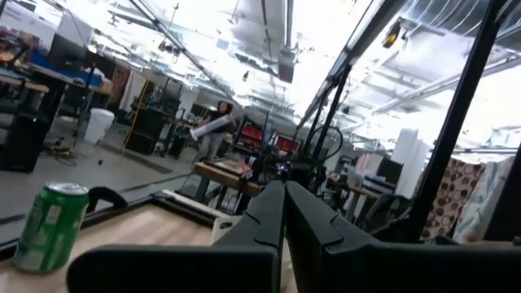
Input: distance from camera to the white bin at <102, 116>?
Output: 497 centimeters
Input: Actual length of the white bin at <102, 116>, please.
Output: 66 centimeters
